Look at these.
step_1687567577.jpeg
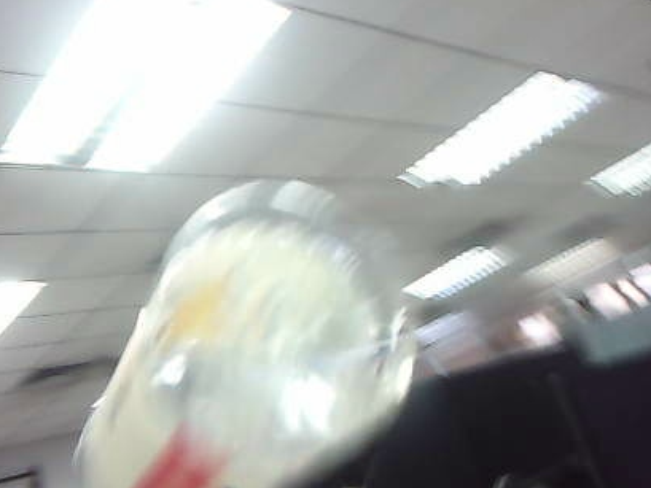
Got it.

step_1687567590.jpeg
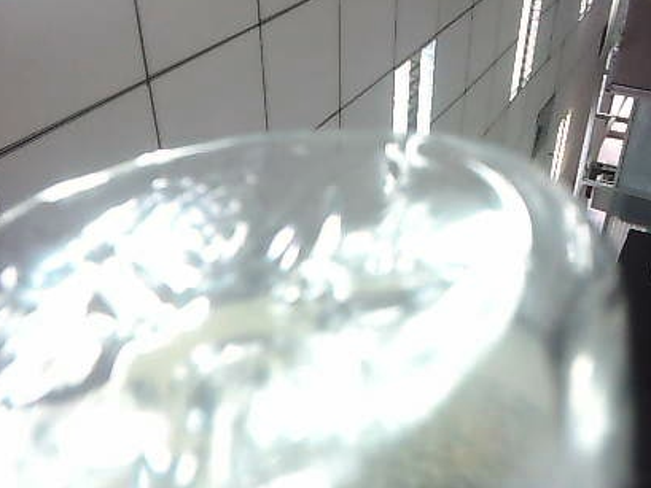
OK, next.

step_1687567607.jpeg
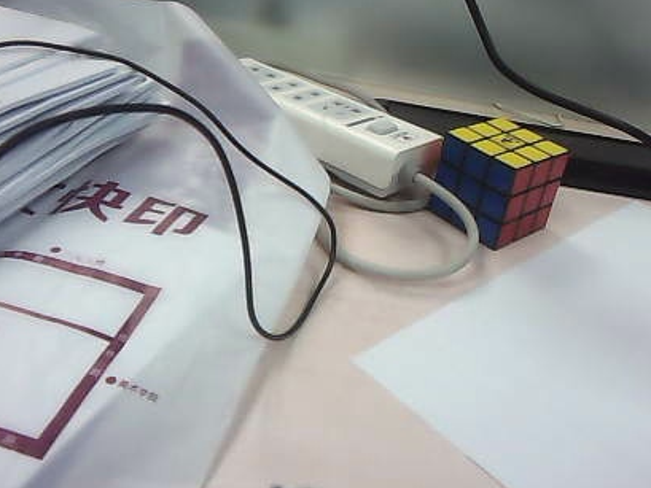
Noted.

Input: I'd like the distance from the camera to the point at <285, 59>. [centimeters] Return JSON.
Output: {"value_cm": 67}
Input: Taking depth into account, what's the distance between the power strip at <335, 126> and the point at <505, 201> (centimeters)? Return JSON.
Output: {"value_cm": 12}
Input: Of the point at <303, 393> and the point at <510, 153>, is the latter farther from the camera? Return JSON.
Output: {"value": true}
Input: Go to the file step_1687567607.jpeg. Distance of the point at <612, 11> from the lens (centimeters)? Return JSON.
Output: {"value_cm": 61}
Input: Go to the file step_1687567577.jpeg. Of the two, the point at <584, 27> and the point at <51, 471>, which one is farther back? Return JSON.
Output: {"value": "point at <51, 471>"}
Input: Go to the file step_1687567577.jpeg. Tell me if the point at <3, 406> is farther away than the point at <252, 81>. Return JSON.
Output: {"value": true}
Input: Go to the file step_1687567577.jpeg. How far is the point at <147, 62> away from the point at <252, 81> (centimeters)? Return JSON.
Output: {"value_cm": 44}
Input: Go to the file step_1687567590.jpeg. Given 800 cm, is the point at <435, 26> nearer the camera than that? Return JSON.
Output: {"value": true}
